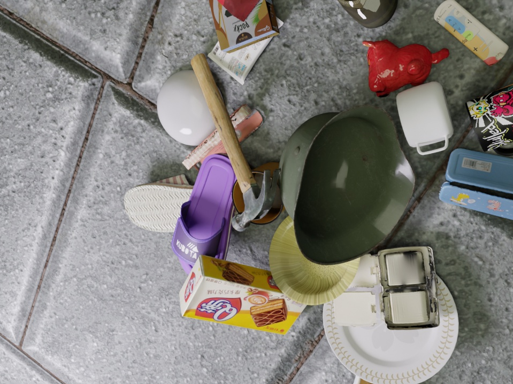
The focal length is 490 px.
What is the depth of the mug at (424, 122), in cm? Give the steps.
Edges: (416, 86), (434, 152)
Physical size parallel to the image plane ≈ 10.9 cm
Apparent size = √((434 - 416)² + (152 - 86)²) = 68 px
Distance = focal length · physical size / apparent size = 490 · 10.9 / 68 = 78.5 cm
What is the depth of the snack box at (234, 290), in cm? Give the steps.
Edges: (183, 283), (305, 307)
Physical size parallel to the image plane ≈ 24.0 cm
Apparent size = √((305 - 183)² + (307 - 283)²) = 124 px
Distance = focal length · physical size / apparent size = 490 · 24.0 / 124 = 94.8 cm
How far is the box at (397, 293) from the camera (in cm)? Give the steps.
Edges: (333, 302), (438, 302)
Physical size parallel to the image plane ≈ 19.0 cm
Apparent size = 438 - 333 = 105 px
Distance = focal length · physical size / apparent size = 490 · 19.0 / 105 = 88.7 cm
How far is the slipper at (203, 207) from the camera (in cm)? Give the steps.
Edges: (208, 156), (188, 272)
Physical size parallel to the image plane ≈ 22.5 cm
Apparent size = √((208 - 188)² + (272 - 156)²) = 118 px
Distance = focal length · physical size / apparent size = 490 · 22.5 / 118 = 93.4 cm
